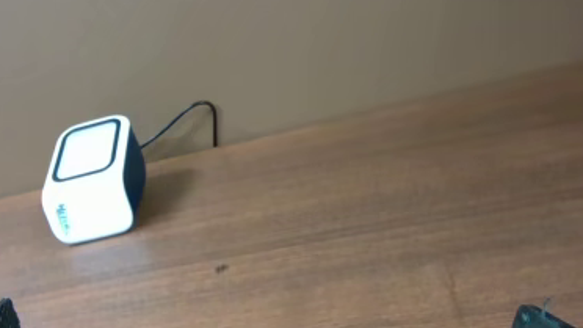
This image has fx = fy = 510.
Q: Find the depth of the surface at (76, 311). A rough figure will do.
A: About 17 inches
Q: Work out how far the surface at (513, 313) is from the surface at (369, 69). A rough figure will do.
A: About 14 inches
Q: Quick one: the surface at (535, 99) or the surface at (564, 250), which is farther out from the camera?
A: The surface at (535, 99)
